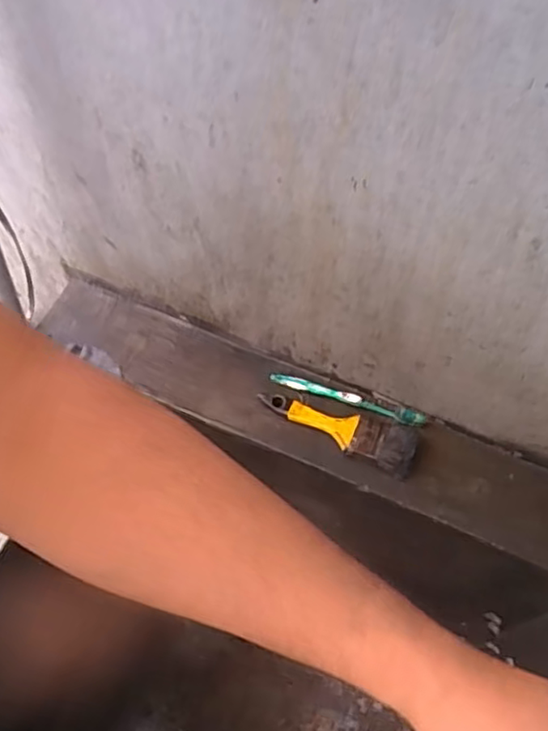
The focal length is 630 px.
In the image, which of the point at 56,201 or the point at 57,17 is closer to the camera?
the point at 57,17

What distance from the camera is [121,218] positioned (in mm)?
673

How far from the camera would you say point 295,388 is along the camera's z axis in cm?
74.3

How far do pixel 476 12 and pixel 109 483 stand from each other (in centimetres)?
30.6

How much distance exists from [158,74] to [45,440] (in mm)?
318

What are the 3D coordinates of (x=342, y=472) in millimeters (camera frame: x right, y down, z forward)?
(79, 125, 697)

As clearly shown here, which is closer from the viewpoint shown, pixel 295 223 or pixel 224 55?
pixel 224 55

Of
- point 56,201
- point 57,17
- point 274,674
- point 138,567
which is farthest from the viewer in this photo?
point 274,674

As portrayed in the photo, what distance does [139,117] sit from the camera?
1.764 feet

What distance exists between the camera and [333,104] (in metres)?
0.442

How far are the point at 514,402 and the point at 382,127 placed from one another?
0.310 metres

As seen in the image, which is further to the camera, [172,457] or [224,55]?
[224,55]

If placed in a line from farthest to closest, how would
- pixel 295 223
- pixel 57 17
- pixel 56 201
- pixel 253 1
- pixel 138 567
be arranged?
pixel 56 201
pixel 295 223
pixel 57 17
pixel 253 1
pixel 138 567

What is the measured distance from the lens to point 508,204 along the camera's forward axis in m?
0.440

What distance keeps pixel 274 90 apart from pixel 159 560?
32.5cm

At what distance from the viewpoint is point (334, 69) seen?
0.420 meters

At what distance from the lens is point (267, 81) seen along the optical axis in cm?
45.1

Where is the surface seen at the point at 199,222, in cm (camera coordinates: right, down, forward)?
(-6.5, -12.6, 61.4)

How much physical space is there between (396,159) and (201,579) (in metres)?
0.315

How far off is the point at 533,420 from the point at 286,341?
0.280 m

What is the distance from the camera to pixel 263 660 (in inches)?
41.63

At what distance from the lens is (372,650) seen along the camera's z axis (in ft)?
0.903

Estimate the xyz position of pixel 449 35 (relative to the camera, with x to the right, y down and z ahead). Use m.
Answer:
(0.099, -0.178, 0.366)
